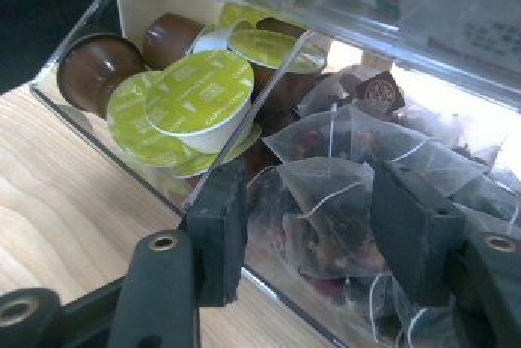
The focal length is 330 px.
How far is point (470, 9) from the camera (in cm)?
7.7
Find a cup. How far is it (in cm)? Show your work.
Position in the image: (103, 59)
Edge pixels: (69, 103), (124, 38)
Size in pixels = √((124 - 69)² + (103 - 38)²) = 85 px
Physical size ≈ 4.9 cm
Depth = focal length × physical size / size in pixels = 330 × 4.9 / 85 = 19.0 cm
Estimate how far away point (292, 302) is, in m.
0.106
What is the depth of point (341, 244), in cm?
12.6
